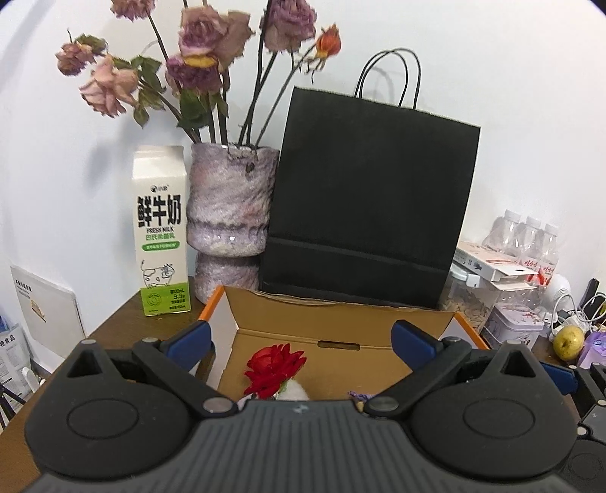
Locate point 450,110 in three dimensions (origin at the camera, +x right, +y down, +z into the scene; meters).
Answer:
(0.248, -0.238, 0.383)

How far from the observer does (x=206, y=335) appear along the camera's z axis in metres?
0.13

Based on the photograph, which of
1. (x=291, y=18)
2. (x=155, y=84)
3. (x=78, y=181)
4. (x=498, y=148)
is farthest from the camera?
(x=78, y=181)

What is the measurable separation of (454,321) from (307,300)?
21.1 cm

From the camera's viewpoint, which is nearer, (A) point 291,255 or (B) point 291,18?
(B) point 291,18

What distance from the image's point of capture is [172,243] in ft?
1.12

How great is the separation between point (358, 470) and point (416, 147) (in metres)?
0.35

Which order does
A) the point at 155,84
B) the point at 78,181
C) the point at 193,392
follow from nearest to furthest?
the point at 193,392, the point at 155,84, the point at 78,181

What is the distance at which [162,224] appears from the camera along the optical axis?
327 mm

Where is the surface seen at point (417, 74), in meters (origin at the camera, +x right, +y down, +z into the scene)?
(0.191, -0.292, 0.371)

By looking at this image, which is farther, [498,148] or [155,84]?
[498,148]

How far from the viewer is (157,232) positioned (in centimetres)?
32.7

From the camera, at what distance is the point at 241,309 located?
1.157ft

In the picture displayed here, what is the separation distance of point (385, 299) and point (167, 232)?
0.30 m

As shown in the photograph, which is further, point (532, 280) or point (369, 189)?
point (532, 280)

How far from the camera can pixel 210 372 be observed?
0.26 m

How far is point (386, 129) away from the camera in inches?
12.38

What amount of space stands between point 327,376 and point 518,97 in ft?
1.89

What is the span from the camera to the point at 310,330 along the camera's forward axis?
14.31 inches

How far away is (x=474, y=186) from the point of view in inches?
16.63

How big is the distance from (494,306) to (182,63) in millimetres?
570

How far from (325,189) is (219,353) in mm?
231

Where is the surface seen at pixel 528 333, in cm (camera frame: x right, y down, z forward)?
(39.0, 13.9, 35.5)
